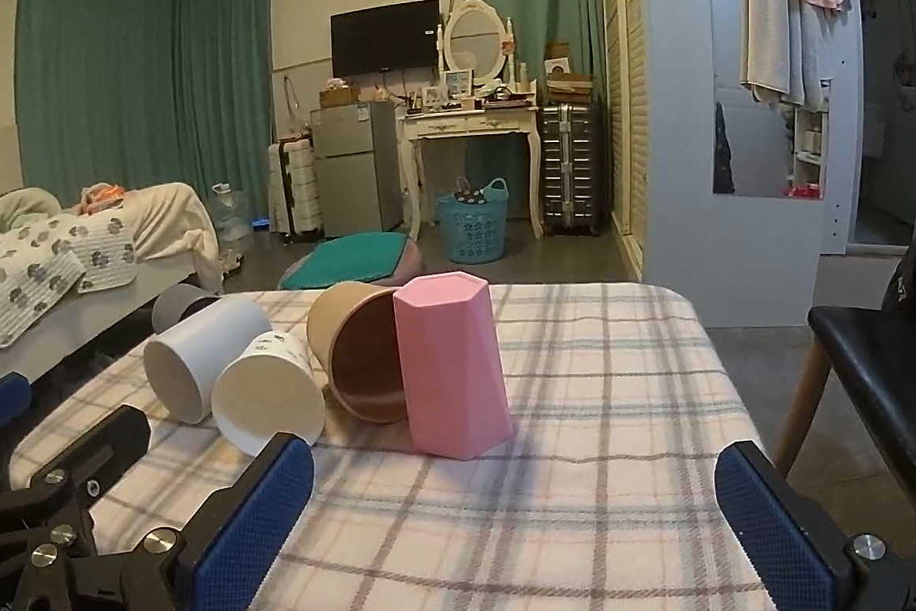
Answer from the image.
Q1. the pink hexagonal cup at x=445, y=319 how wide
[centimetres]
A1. 5.5 centimetres.

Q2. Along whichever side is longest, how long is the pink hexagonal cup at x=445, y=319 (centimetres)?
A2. 10.6 centimetres.

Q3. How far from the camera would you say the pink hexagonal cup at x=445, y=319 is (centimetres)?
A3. 24.5 centimetres.

